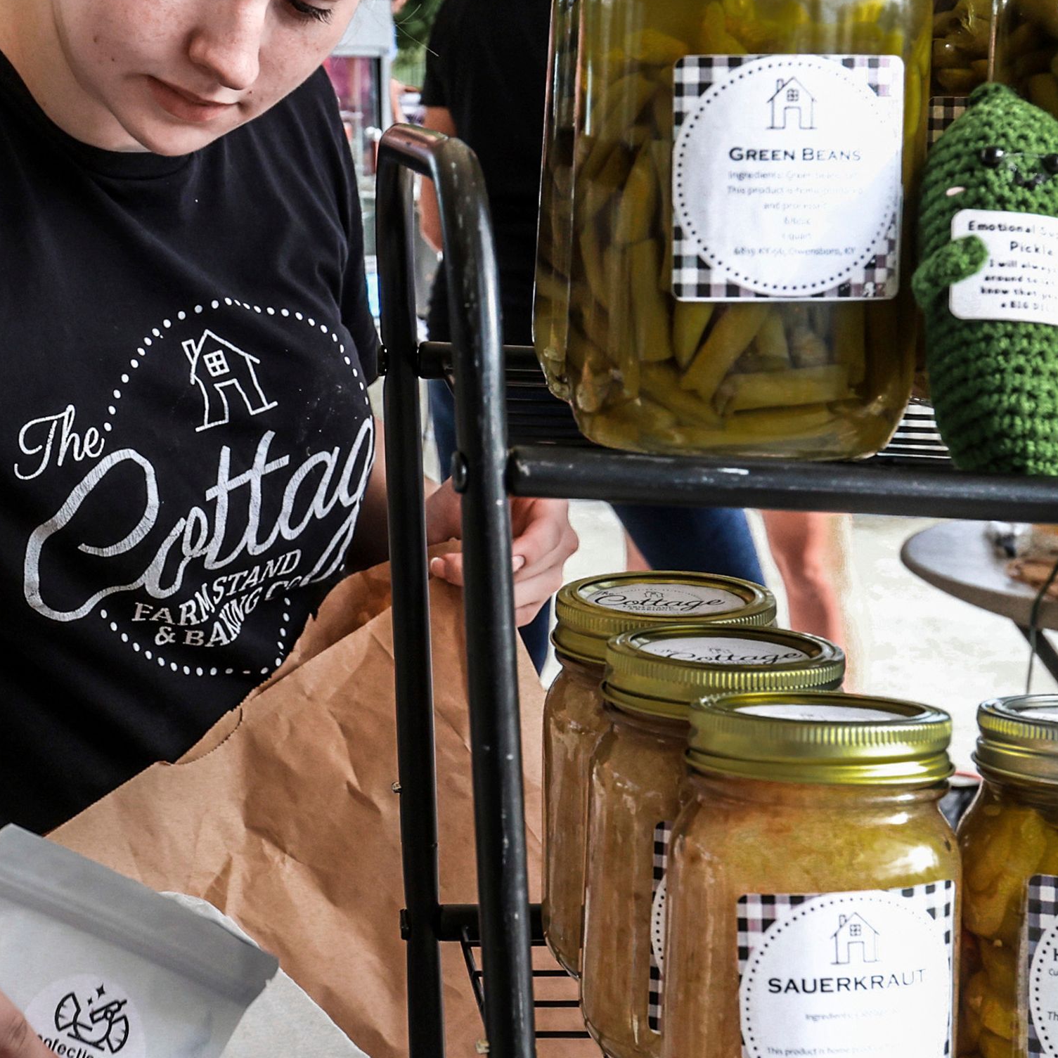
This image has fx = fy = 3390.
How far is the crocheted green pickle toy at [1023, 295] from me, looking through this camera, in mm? The camera is 938 millimeters from the crocheted green pickle toy at [1023, 295].
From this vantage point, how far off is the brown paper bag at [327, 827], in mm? About 1248 millimeters from the camera.
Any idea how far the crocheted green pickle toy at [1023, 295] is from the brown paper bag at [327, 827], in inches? Roughly 16.0 inches.
